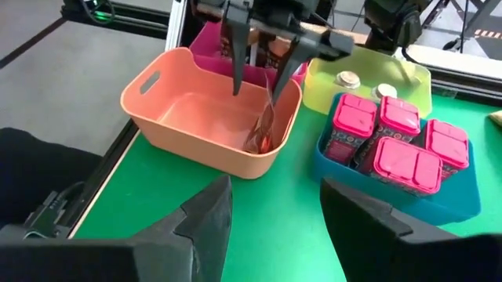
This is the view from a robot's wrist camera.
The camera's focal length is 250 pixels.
the orange bin at column 169, row 128 range from camera - 28.6 centimetres
the blue bin at column 463, row 205 left-right relation to gripper - right
alignment offset from the gripper axis to the yellow-green bin at column 416, row 74 - 26.2 centimetres right, then 1.4 centimetres up
end effector lateral offset to the orange bin at column 169, row 128 - 10.7 centimetres left
up/down move to align with the blue bin at column 463, row 205 (tool frame) - 11.0 centimetres down
